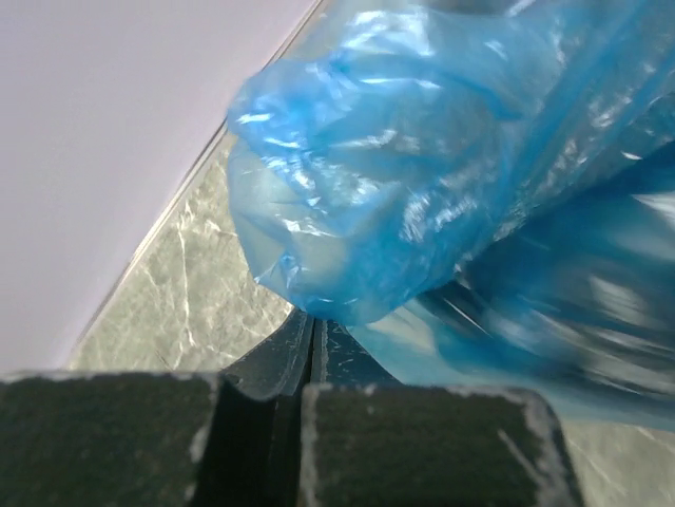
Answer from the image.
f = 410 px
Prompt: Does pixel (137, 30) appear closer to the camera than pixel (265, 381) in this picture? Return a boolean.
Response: False

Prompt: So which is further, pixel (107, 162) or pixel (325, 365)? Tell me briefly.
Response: pixel (107, 162)

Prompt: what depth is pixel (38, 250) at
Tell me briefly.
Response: Close to 50.1 cm.

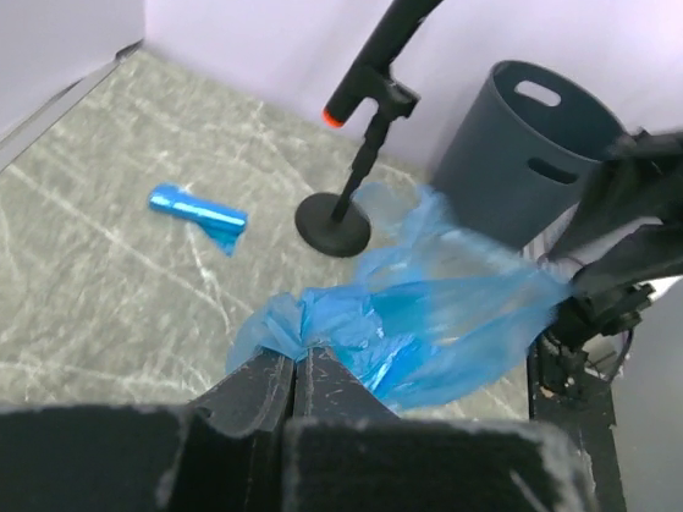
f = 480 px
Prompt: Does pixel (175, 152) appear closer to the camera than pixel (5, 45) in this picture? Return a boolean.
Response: False

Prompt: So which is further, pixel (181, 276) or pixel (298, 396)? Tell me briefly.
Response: pixel (181, 276)

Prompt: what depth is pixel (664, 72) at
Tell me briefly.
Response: Close to 70.1 cm.

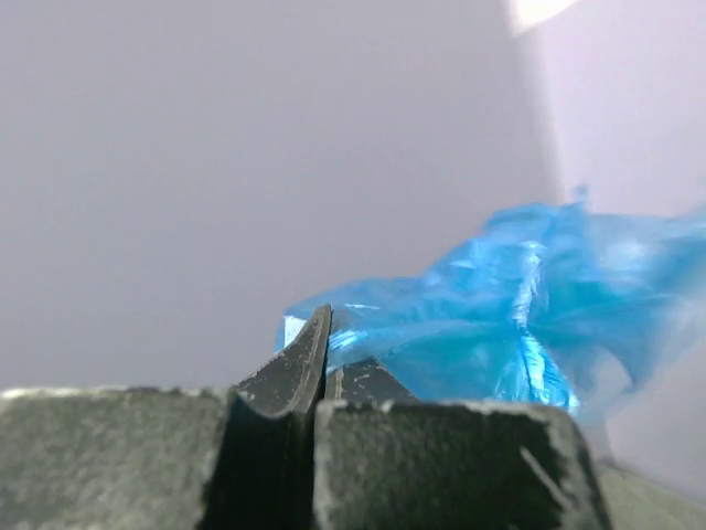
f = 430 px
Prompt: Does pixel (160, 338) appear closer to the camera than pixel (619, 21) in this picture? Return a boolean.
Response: True

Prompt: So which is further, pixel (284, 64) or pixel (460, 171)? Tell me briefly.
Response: pixel (460, 171)

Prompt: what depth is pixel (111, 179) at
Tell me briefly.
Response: Close to 43.5 cm.

